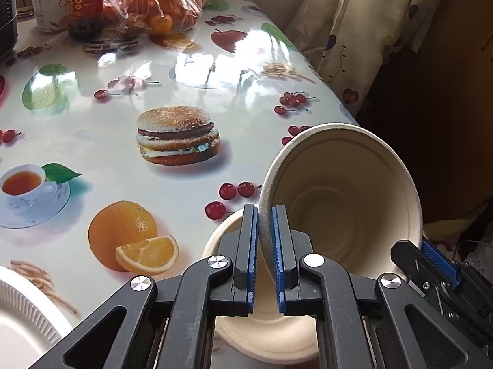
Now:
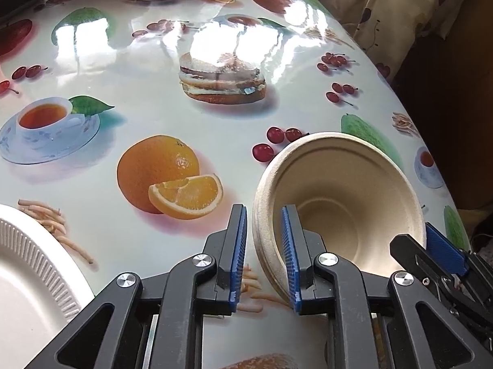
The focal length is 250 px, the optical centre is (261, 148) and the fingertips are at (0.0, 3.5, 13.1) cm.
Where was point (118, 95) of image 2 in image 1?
[84, 162]
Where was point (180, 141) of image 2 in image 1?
[139, 206]
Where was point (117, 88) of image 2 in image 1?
[83, 155]
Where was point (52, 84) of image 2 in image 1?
[26, 150]
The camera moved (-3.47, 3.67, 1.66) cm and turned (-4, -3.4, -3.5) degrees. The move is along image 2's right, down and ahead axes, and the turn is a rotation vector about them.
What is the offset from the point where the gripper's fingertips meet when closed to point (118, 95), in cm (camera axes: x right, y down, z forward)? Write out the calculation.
Same point in image 1: (84, 162)
Lens distortion: too large to triangulate
Estimated depth ~ 19.5 cm
Right of the camera ~ -12.9 cm
Down from the camera ~ -4.8 cm
From the fingertips = (right, down, depth) - fingertips = (-12.9, -4.8, 19.5) - (0.0, 3.5, 13.1) = (-12.9, -8.3, 6.4) cm
Would closing now pinch that exact spot? no
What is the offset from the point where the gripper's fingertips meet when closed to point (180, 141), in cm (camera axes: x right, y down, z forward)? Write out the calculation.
Same point in image 1: (139, 206)
Lens distortion: too large to triangulate
Estimated depth ~ 19.6 cm
Right of the camera ~ -6.6 cm
Down from the camera ~ -0.5 cm
From the fingertips = (right, down, depth) - fingertips = (-6.6, -0.5, 19.6) - (0.0, 3.5, 13.1) = (-6.6, -4.0, 6.5) cm
Would closing now pinch that exact spot? no
